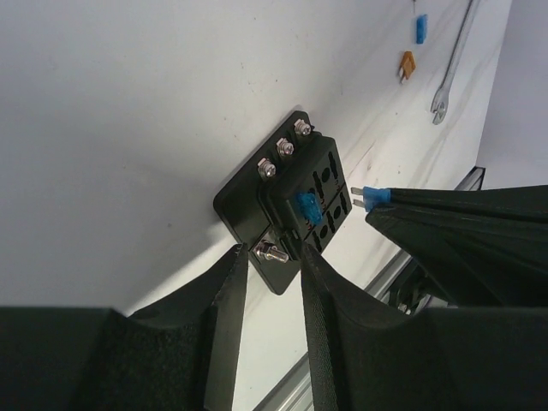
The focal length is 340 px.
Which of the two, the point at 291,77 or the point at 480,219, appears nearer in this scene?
the point at 480,219

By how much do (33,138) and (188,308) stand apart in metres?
0.065

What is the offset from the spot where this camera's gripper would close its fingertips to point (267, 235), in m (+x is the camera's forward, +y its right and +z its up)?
(0.025, 0.003, 0.003)

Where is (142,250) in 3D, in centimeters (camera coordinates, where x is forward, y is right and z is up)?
(12.8, -5.0, -1.7)

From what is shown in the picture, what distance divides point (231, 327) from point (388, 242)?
28.7 cm

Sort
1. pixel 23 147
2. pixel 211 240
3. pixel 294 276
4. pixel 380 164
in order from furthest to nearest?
pixel 380 164 > pixel 294 276 > pixel 211 240 > pixel 23 147

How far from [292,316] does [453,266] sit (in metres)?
0.121

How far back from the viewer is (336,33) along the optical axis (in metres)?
0.182

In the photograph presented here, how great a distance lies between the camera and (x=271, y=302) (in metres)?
0.207

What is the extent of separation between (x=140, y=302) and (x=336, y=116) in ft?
0.487

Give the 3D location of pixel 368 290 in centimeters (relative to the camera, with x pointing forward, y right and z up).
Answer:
(34.8, 9.8, -8.7)

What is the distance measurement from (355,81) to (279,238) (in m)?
0.113

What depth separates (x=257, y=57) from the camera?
0.473ft

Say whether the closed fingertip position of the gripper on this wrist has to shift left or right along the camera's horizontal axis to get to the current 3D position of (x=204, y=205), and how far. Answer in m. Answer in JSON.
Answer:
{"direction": "left", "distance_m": 0.024}

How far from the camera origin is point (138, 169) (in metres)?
0.118

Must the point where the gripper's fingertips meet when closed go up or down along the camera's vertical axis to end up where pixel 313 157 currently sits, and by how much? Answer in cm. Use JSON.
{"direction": "up", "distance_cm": 4.3}

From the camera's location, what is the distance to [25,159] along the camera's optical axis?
0.092m

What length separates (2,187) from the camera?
89 mm

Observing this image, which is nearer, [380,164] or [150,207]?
[150,207]

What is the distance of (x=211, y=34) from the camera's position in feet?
0.408

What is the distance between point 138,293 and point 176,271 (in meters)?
0.018

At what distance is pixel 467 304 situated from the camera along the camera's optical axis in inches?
5.91

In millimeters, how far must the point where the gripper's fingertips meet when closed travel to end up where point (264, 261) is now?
30

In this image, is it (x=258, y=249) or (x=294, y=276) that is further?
(x=294, y=276)

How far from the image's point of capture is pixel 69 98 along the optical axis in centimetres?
9.6

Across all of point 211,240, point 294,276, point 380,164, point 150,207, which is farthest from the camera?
point 380,164

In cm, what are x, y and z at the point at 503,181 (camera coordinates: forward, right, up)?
(61.8, 42.8, 4.8)
